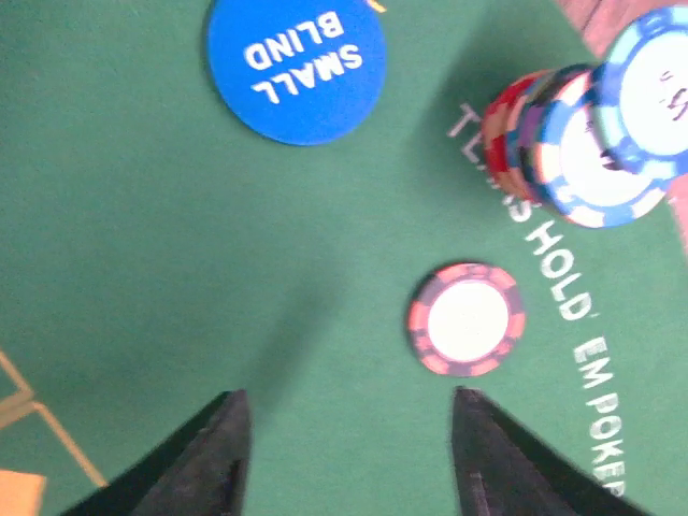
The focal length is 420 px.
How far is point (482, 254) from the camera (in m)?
0.140
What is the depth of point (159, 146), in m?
0.117
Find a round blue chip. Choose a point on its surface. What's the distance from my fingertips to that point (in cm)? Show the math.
Where the fingertips would meet: pixel (351, 415), depth ≈ 9.5 cm
Round blue chip: pixel (299, 67), depth ≈ 11.6 cm
Ahead = object depth - fingertip depth = 11.6 - 9.5 = 2.1 cm
Right of the fingertips ≈ -1.4 cm
Down from the fingertips ≈ -8.9 cm
Straight-line distance = √(ahead² + right² + down²) = √(2.1² + (-1.4)² + (-8.9)²) = 9.3 cm
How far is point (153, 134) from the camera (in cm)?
11.6
